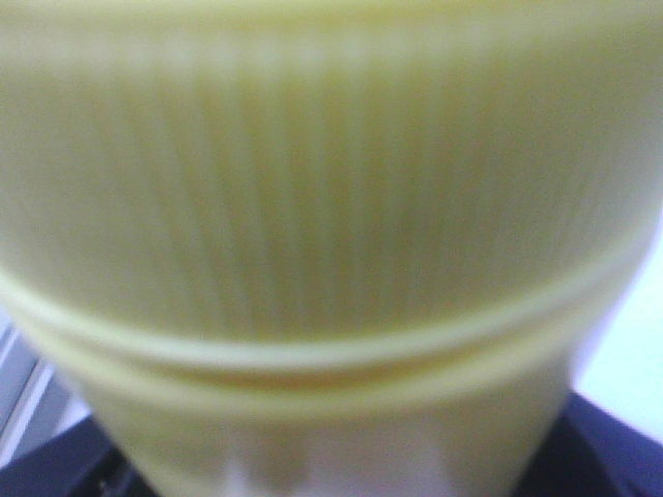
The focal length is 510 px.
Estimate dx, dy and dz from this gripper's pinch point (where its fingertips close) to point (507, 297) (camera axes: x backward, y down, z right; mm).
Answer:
(-7, -17, 40)

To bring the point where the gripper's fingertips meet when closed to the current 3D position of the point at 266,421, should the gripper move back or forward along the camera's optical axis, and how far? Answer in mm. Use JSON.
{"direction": "back", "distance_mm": 40}

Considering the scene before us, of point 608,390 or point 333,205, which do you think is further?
point 608,390

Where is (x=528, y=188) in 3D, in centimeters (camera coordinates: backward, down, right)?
(-8.5, -0.8, 3.3)

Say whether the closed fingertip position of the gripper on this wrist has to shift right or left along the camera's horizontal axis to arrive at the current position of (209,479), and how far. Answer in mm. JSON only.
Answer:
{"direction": "left", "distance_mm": 18}

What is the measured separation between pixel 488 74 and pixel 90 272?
60mm

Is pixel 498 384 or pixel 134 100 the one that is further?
pixel 498 384

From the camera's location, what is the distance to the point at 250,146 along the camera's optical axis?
63mm

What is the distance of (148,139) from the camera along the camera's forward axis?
0.063m

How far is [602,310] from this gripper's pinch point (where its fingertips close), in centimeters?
13.1

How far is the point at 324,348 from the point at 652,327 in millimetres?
187

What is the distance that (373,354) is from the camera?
0.244 ft

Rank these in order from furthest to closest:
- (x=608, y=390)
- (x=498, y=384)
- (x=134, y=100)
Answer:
(x=608, y=390) > (x=498, y=384) > (x=134, y=100)

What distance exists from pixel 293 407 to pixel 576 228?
0.383ft

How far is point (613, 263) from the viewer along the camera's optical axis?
0.622ft

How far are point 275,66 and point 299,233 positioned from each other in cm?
2.0

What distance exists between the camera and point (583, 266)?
0.538 feet

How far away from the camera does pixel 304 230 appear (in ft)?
0.201

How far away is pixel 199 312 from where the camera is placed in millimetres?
64

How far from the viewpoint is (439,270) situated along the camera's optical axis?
0.241ft

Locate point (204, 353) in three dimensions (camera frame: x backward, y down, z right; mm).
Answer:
(-65, 15, -16)

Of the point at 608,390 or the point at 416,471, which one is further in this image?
the point at 608,390

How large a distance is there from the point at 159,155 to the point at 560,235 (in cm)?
11.6

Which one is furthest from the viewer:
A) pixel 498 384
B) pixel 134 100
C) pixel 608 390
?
pixel 608 390

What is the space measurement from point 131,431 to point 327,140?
45 mm

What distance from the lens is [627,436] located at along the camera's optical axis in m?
0.065

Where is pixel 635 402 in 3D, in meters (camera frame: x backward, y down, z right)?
(-0.182, 0.059, 0.108)
